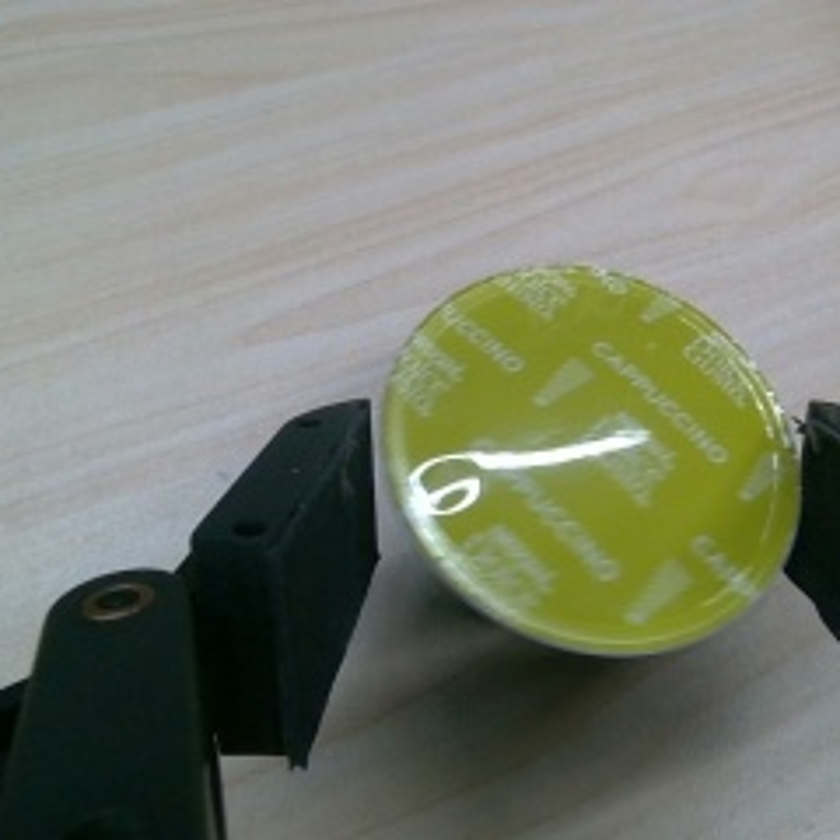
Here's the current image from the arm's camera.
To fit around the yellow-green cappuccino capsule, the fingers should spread 4.6 cm.
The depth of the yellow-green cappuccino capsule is 8.2 cm.
